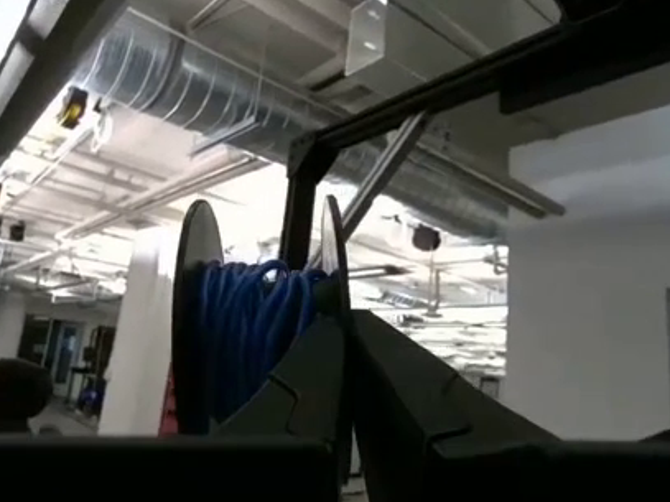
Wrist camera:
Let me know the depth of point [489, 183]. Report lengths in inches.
Approximately 134.0 inches.

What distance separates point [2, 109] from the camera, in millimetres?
2001 millimetres from the camera.

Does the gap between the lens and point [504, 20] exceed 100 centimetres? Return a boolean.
true

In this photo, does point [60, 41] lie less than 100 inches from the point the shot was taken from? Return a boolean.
true

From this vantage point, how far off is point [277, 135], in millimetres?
Roughly 2981 millimetres from the viewpoint.

